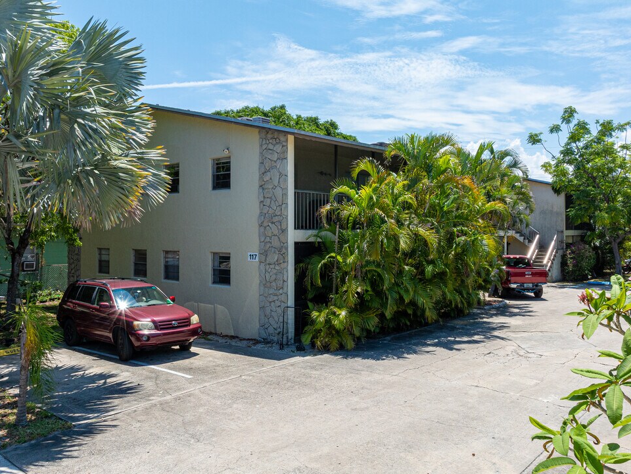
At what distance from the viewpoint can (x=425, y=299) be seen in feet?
42.7

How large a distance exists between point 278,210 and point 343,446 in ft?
25.1

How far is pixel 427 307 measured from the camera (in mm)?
13125

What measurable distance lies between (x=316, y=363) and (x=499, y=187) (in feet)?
35.4

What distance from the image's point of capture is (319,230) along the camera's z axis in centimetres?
1360

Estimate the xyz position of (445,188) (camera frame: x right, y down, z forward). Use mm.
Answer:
(3726, -1387, 14146)

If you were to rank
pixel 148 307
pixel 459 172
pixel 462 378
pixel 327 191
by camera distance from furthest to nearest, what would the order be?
1. pixel 327 191
2. pixel 459 172
3. pixel 148 307
4. pixel 462 378

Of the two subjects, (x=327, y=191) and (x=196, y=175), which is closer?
(x=196, y=175)

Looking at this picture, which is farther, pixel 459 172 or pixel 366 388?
pixel 459 172

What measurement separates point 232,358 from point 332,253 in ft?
12.0

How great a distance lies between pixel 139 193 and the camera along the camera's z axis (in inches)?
448

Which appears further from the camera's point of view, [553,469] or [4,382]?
[4,382]

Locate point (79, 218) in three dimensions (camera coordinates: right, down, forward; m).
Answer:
(-5.15, -0.40, 10.89)

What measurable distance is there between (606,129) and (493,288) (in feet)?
39.2

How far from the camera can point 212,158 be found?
50.3 ft

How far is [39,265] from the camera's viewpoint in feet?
77.7

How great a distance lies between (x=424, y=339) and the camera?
1366 cm

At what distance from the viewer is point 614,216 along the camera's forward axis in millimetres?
25419

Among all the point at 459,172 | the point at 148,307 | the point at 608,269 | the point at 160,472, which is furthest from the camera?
the point at 608,269

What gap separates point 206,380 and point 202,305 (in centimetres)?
547

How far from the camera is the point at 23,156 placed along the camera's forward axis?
9.06 meters

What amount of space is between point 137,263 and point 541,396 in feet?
46.2

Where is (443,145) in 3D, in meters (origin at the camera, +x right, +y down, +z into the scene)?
(3.96, -2.82, 15.26)
